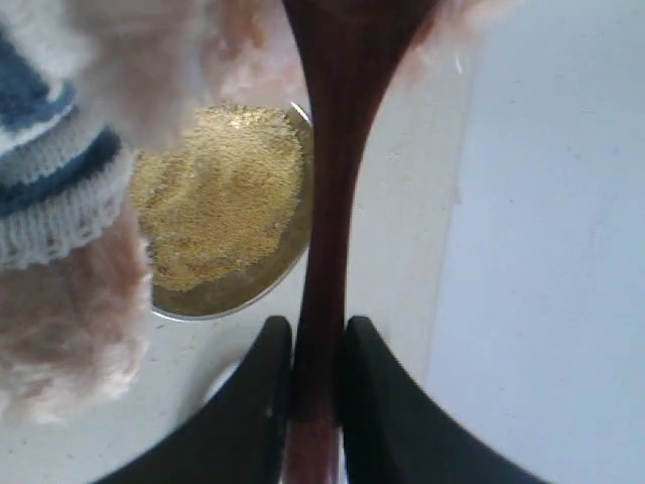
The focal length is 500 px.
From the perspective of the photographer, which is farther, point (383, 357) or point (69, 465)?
point (69, 465)

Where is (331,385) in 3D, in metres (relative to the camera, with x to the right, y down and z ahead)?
(0.002, 0.034, 0.102)

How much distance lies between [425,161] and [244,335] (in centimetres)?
24.7

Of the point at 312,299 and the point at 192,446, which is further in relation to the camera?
the point at 312,299

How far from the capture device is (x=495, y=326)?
1.853 ft

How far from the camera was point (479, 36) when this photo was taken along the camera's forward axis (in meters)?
0.498

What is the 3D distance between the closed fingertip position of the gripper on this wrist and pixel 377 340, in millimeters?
22

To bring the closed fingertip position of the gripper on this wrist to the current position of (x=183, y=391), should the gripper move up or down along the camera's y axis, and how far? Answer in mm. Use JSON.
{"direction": "down", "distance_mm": 98}

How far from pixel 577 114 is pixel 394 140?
0.534ft

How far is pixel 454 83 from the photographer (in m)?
0.492

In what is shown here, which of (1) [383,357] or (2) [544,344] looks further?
(2) [544,344]

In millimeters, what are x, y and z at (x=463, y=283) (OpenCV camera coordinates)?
(168, 74, 586)

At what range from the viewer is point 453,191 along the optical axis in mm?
553

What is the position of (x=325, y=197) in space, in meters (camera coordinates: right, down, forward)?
(0.001, -0.005, 0.105)

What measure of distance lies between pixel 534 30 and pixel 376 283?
0.280 metres

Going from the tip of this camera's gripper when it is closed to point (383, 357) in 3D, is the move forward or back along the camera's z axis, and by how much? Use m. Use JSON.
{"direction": "back", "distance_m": 0.024}

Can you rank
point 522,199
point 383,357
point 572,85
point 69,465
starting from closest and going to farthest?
point 383,357 < point 69,465 < point 572,85 < point 522,199

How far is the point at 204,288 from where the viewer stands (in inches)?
12.12

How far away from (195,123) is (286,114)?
57mm

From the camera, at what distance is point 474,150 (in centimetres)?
53.4

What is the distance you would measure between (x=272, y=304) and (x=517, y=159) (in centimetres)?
28.4

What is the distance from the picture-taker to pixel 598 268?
46.4cm

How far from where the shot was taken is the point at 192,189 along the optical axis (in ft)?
0.936

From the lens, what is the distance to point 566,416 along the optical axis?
0.523m

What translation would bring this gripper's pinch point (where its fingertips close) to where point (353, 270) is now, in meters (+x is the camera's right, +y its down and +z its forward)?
(0.032, 0.016, 0.354)

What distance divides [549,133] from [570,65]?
0.062 meters

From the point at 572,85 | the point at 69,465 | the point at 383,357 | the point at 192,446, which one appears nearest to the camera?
the point at 192,446
